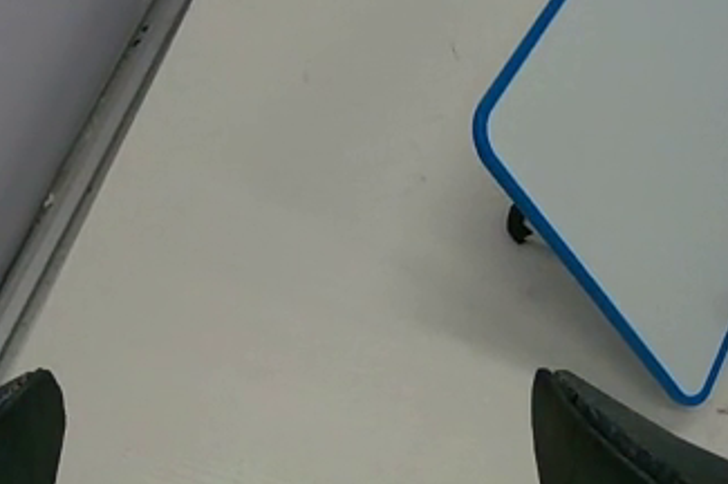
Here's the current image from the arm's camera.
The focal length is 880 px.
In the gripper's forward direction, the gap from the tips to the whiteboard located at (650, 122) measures 0.286 m.
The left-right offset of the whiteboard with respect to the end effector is 0.172 m to the right.
